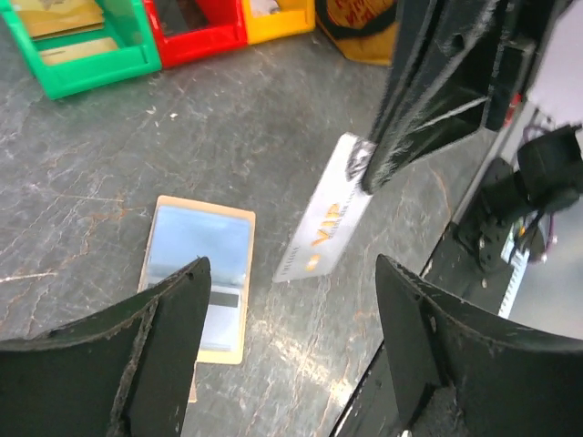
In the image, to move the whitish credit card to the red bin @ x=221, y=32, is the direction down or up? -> Up.
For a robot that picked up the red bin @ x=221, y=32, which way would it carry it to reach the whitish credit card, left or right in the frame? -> Right.
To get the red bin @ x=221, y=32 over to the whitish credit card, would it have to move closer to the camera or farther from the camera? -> Closer.
